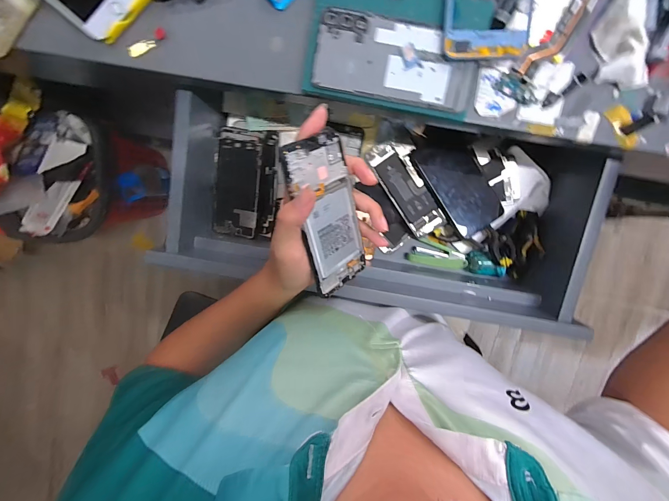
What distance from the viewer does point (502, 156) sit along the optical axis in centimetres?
45.8

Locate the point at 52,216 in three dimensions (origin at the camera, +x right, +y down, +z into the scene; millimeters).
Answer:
(-628, -76, 693)

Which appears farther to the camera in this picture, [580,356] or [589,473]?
[580,356]

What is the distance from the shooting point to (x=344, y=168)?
311 mm

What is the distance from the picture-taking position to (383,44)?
29.9cm

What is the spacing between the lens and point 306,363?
0.265m

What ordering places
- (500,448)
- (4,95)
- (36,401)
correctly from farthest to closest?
1. (36,401)
2. (4,95)
3. (500,448)

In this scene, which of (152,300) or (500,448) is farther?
(152,300)

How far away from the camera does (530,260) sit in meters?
0.470

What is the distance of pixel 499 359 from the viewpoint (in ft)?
3.556

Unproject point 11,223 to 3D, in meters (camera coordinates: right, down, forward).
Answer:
(-0.757, -0.064, 0.731)

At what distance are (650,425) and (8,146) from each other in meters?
1.149

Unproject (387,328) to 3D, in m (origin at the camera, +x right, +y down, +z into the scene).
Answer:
(0.056, 0.084, 0.334)

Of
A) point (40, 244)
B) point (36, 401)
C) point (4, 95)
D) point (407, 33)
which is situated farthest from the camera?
point (36, 401)

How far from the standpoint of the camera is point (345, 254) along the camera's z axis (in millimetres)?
331

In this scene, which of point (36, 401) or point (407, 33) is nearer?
point (407, 33)

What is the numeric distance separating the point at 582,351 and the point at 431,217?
3.275 feet

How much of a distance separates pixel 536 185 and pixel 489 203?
7.4 centimetres

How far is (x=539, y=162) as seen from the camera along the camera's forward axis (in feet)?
1.509

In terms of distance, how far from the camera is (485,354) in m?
1.073

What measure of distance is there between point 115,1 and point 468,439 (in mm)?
484

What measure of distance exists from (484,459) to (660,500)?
0.517 ft
